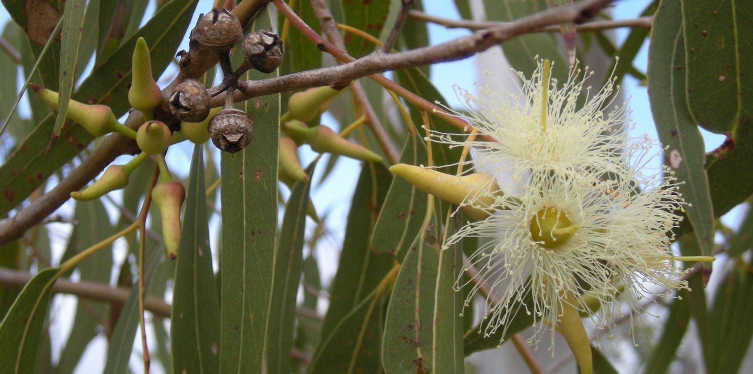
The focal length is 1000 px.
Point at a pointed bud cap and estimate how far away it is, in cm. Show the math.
Position in the image: (454, 188)
Endpoints: (389, 168), (494, 201)
Apparent span = √((494 − 389)² + (201 − 168)²) = 110 px
True span ≈ 1.7 cm
Depth = focal length × true span / apparent span = 1000 × 1.7 / 110 = 15.5 cm
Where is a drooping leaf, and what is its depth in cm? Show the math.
Position in the image: (250, 233)
Endpoints: (238, 372), (265, 11)
Apparent span = √((265 − 238)² + (372 − 11)²) = 362 px
True span ≈ 6.2 cm
Depth = focal length × true span / apparent span = 1000 × 6.2 / 362 = 17.1 cm
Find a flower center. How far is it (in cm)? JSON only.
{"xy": [551, 227], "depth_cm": 17.0}
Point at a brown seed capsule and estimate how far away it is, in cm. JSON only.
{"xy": [217, 30], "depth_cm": 15.4}
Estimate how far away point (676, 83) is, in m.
0.184
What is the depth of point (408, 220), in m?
0.197
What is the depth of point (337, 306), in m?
0.233
